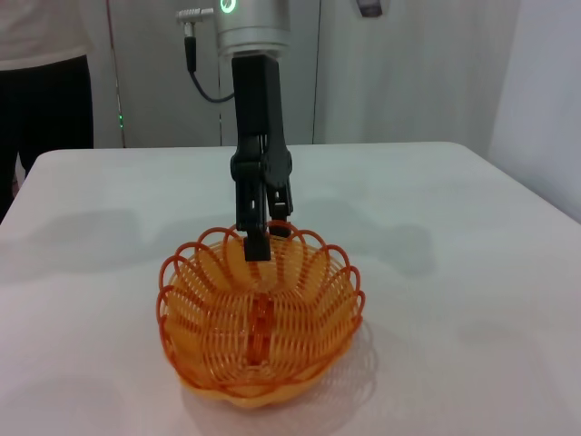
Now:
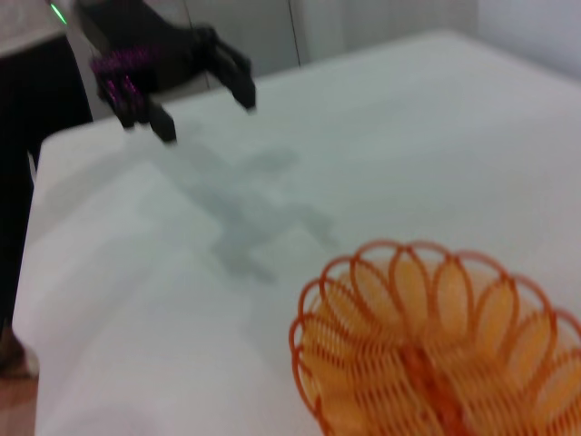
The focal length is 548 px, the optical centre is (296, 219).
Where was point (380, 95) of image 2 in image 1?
[378, 190]
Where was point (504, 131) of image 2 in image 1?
[492, 253]
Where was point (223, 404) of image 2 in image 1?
out of view
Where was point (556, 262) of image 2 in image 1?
[522, 401]
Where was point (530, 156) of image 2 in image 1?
[514, 284]
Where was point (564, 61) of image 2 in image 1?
[561, 200]
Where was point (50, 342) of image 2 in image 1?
out of view
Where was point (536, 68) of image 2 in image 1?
[533, 200]
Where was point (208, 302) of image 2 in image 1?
[150, 358]
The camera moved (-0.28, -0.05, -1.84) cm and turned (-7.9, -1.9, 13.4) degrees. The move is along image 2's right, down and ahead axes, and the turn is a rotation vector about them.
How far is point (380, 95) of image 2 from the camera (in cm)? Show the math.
In image 1: (378, 190)
Lens distortion: small
Without the rotation = (378, 190) rotated by (7.9, 1.9, -13.4) degrees = (380, 93)
Shift in y = 93 - 95 = -2 px, too small to triangulate
Depth: about 65.1 cm
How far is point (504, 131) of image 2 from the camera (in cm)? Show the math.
In image 1: (492, 253)
Lens distortion: small
Without the rotation = (492, 253) rotated by (7.9, 1.9, -13.4) degrees = (508, 128)
Shift in x = 508 - 504 = 4 px, too small to triangulate
Depth: about 54.2 cm
